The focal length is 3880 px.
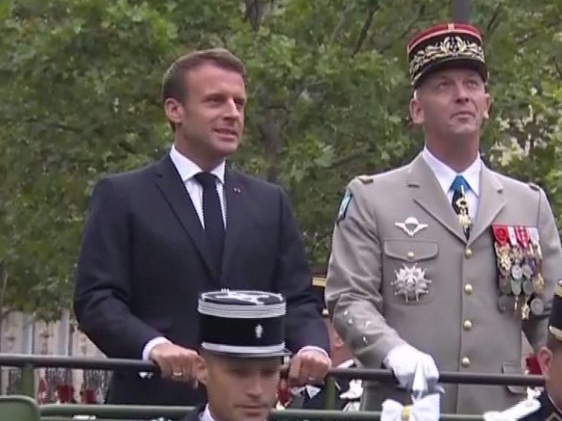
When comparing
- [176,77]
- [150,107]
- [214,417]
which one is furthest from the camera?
[150,107]

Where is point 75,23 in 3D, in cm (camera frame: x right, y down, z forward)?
(-219, -199, 4120)

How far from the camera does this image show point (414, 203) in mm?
12891

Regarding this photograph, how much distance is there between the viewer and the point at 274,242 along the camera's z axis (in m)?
12.9

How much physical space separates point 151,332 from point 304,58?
2946 centimetres

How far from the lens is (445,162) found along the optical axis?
12.9 meters

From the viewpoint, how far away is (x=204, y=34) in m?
42.9

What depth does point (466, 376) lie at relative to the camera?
1172cm

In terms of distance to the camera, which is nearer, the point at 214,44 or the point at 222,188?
the point at 222,188

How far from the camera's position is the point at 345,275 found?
12554 mm

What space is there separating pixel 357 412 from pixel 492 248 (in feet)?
3.46

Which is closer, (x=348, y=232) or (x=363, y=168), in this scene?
(x=348, y=232)

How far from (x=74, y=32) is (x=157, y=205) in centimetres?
2861

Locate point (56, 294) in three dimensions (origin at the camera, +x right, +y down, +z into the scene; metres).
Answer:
(-2.98, 1.12, 51.44)

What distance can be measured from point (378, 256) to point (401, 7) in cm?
3142

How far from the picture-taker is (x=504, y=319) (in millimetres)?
12889

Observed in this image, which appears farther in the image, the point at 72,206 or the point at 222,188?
the point at 72,206

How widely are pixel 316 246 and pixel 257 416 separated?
115 ft

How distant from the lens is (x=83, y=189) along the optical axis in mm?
45097

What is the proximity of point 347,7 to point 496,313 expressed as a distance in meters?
30.1

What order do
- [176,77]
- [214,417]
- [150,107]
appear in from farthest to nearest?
[150,107]
[176,77]
[214,417]

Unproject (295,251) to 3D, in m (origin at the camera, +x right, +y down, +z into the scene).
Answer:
(0.05, 0.14, 13.05)

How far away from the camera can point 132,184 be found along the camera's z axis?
41.3 ft
